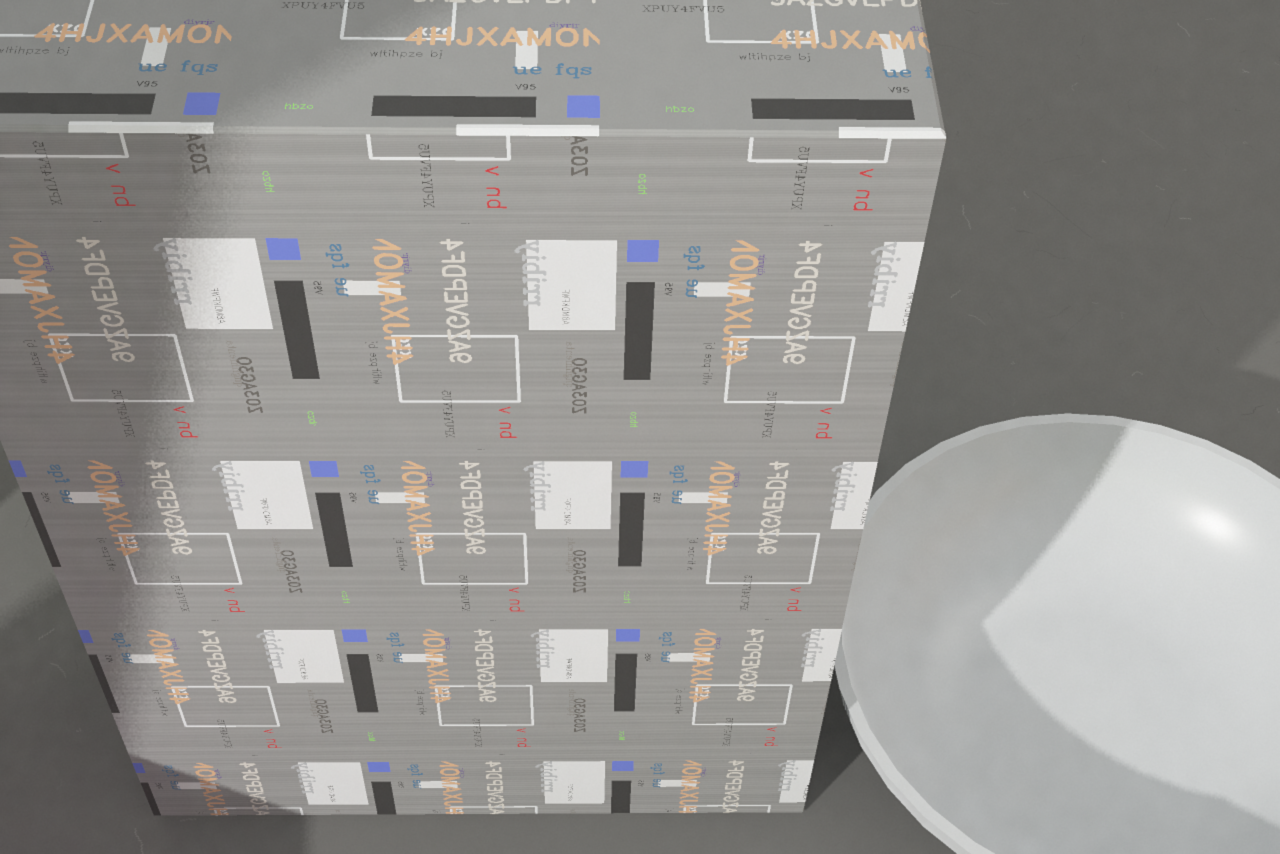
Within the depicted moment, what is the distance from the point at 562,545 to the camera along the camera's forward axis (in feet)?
1.158

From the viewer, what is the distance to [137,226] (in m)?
0.282

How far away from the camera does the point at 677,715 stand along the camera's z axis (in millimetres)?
406

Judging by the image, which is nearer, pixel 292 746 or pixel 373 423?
pixel 373 423

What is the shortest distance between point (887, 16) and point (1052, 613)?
0.779 feet

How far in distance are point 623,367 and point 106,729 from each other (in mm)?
217

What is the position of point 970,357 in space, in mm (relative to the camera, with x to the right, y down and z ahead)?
(102, -21, 545)

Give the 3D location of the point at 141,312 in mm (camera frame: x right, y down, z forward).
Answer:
(-84, -19, 298)

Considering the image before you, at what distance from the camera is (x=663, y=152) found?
272mm

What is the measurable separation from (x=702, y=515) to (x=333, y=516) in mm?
72

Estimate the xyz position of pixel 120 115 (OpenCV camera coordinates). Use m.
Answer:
(-0.079, -0.047, 0.268)

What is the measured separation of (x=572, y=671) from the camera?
15.37 inches

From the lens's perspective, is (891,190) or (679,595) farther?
(679,595)

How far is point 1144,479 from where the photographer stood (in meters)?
0.486

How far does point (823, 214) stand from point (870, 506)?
0.618ft

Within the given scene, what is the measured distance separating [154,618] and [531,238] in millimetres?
139

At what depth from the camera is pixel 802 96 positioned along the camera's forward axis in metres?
0.275

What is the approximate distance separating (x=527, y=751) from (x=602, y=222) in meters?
0.175

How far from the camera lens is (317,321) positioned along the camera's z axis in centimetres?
30.0

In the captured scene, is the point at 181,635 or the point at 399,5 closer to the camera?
the point at 399,5

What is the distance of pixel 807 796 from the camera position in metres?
0.449

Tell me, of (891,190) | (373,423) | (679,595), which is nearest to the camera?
(891,190)

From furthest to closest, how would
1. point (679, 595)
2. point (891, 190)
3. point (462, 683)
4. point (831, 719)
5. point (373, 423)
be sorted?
point (831, 719) → point (462, 683) → point (679, 595) → point (373, 423) → point (891, 190)
